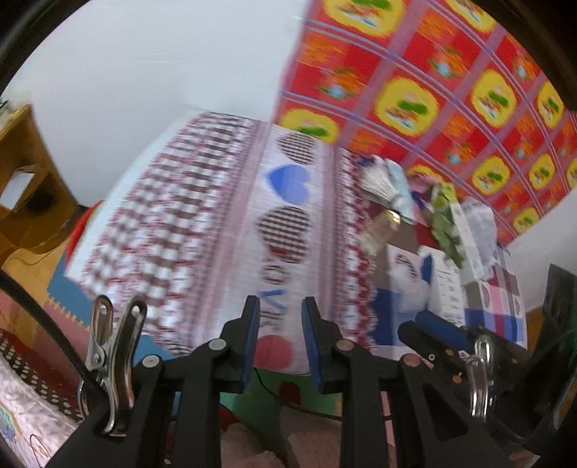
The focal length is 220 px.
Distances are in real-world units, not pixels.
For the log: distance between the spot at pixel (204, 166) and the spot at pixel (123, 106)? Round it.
roughly 0.37 meters
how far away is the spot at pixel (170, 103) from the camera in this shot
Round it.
roughly 0.37 meters
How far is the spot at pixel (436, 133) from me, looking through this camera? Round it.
roughly 0.31 meters
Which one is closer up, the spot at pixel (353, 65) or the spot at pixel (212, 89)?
the spot at pixel (353, 65)
